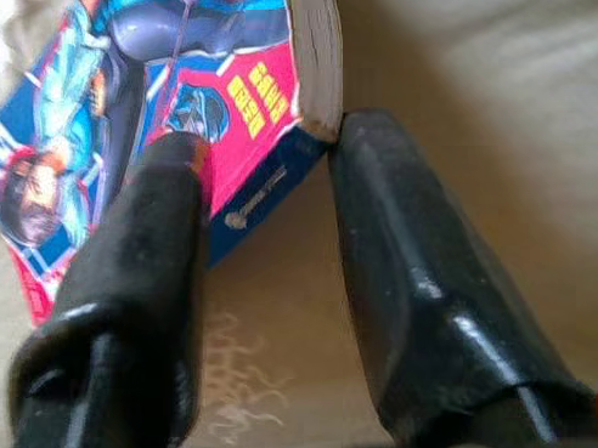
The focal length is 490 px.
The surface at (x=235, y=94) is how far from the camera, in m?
0.128 m
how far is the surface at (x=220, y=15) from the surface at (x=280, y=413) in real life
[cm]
14.2 cm
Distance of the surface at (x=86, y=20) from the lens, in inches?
8.3 in
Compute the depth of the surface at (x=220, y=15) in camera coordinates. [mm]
138 mm
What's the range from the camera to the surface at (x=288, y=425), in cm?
18.4 cm
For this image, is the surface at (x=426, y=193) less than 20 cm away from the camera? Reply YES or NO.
YES
